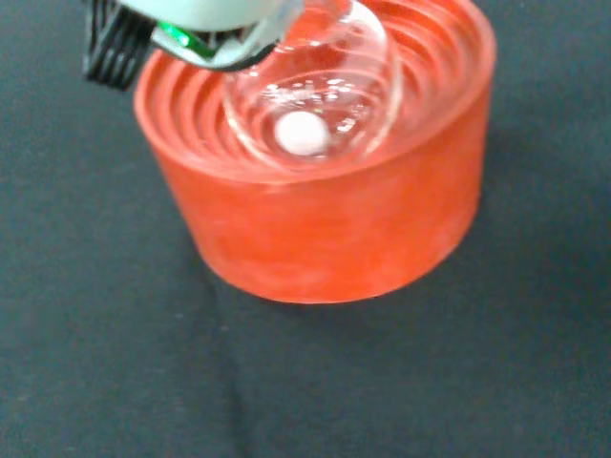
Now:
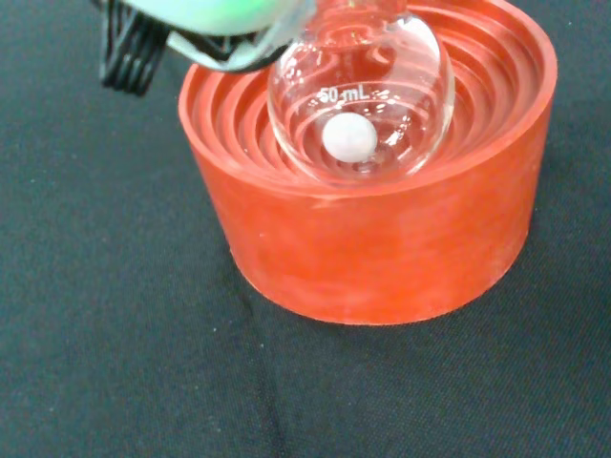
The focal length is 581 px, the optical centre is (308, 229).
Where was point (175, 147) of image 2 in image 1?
[139, 141]
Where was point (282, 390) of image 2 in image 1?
[243, 369]
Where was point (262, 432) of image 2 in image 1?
[223, 409]
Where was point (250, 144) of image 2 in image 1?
[208, 135]
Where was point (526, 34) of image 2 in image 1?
[463, 18]
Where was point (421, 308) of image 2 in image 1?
[373, 285]
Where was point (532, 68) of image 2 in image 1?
[468, 50]
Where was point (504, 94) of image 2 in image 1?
[447, 77]
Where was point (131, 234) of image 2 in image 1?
[97, 227]
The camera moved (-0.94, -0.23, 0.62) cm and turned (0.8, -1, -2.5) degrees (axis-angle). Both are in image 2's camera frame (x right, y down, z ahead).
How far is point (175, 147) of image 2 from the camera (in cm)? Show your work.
Match in image 1: (139, 141)
Lens distortion: small
With the camera's turn undone = (139, 141) rotated by (-0.8, 1, 2.5) degrees = (154, 143)
Disparity in x = 154 - 175 = -21 px
Pixels from centre = 154 - 308 = -154 px
Depth = (focal length · move right - pixels from centre · move ahead) / disparity = (581 · (-0.94) - (-154) · 0.62) / (-21) = (-546.14 - (-95.48)) / (-21) = -450.66 / (-21) = 21.5 cm
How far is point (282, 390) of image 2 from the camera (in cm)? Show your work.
Match in image 1: (243, 369)
Lens distortion: small
With the camera's turn undone = (243, 369) rotated by (-0.8, 1, 2.5) degrees = (247, 375)
Disparity in x = 247 - 282 = -35 px
Pixels from centre = 247 - 308 = -61 px
Depth = (focal length · move right - pixels from centre · move ahead) / disparity = (581 · (-0.94) - (-61) · 0.62) / (-35) = (-546.14 - (-37.82)) / (-35) = -508.32 / (-35) = 14.5 cm
